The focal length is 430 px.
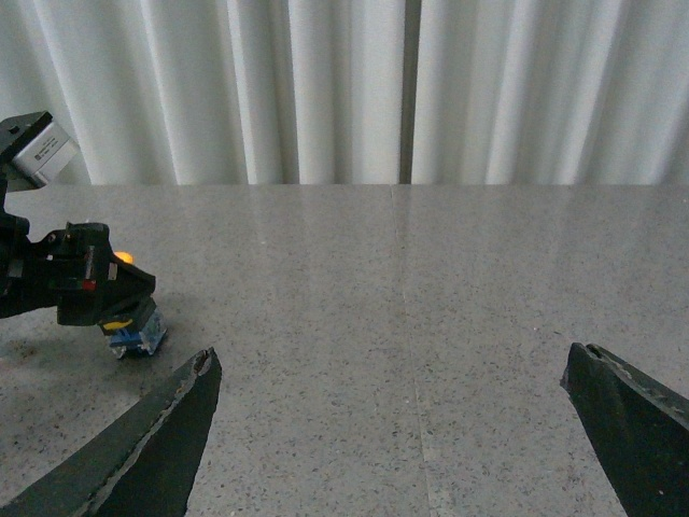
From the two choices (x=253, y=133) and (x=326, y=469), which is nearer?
(x=326, y=469)

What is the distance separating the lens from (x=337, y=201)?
0.612 m

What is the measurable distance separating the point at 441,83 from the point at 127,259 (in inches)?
19.55

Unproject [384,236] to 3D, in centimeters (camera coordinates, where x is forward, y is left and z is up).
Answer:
(51.9, -4.8, 3.3)

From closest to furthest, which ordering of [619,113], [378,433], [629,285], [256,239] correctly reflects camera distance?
[378,433]
[629,285]
[256,239]
[619,113]

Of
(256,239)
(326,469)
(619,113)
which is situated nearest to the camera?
(326,469)

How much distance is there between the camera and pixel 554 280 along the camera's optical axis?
435mm

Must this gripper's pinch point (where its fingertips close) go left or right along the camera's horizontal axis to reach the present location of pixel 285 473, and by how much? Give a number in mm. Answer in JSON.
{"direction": "left", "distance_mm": 43}

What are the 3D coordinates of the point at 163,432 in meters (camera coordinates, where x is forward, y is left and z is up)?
(0.074, 0.032, -0.029)

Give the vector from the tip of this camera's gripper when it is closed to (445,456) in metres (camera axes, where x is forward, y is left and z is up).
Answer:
(0.161, -0.054, -0.096)

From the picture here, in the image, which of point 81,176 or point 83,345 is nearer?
point 83,345

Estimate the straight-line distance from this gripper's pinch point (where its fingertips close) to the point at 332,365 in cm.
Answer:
23.7

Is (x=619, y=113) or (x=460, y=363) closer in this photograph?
(x=460, y=363)

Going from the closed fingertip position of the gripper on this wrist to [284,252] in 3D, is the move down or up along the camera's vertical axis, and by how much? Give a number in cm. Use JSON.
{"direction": "up", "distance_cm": 3.5}

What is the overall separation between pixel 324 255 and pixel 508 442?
0.273 m

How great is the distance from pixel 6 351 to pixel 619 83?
817mm

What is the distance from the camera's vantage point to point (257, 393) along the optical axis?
0.305 meters

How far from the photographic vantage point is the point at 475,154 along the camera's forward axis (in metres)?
0.686

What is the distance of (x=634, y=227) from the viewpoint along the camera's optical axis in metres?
0.540

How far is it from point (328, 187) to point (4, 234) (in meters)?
0.459

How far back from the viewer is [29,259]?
256 millimetres

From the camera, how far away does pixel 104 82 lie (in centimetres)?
63.0

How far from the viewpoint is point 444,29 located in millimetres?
580

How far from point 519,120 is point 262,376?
54.7cm

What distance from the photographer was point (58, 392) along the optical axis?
30.6 cm

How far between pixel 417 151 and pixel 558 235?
25.3 cm

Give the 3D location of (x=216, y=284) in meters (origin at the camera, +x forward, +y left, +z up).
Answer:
(0.427, 0.127, -0.021)
